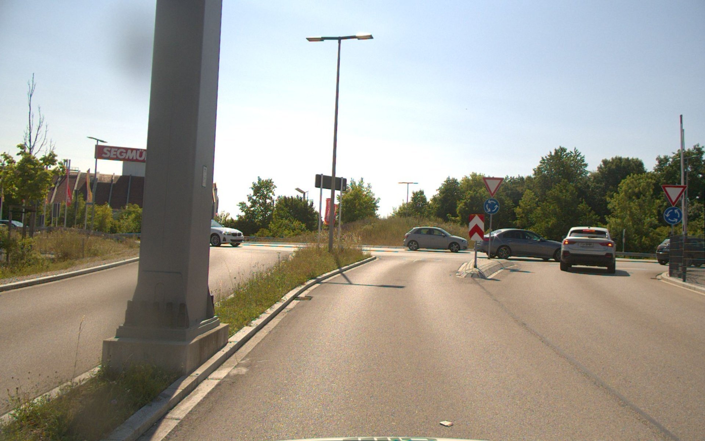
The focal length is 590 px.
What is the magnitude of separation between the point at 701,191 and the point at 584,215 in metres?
16.6

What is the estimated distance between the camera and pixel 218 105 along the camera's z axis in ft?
21.4

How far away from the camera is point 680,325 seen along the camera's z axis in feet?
29.8

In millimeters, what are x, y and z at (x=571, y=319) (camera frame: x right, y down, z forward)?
(3413, 1565, 9483)

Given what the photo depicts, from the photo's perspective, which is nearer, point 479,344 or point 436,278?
point 479,344

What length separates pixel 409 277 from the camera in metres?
16.1

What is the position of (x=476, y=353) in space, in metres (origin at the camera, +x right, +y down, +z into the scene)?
(1.36, 1.50, 6.85)

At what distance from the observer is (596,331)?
27.9 feet

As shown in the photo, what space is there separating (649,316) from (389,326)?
465 centimetres

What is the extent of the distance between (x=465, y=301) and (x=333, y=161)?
1194 centimetres

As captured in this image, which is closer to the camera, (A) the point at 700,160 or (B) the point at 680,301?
(B) the point at 680,301

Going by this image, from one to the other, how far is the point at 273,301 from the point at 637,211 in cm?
6076

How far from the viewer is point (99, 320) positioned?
838 centimetres

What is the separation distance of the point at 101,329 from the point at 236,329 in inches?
73.2

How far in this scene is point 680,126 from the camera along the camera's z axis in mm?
23120

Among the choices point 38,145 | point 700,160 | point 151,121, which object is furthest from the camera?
point 700,160

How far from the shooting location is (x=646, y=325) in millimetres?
9074

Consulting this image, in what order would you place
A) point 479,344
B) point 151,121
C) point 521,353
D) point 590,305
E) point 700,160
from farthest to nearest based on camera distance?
1. point 700,160
2. point 590,305
3. point 479,344
4. point 521,353
5. point 151,121

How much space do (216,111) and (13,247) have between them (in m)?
12.8

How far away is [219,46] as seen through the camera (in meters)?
6.46

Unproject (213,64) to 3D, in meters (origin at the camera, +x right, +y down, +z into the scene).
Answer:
(-1.55, -1.56, 6.38)

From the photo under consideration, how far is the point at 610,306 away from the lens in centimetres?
1115

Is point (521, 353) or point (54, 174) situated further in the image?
point (54, 174)
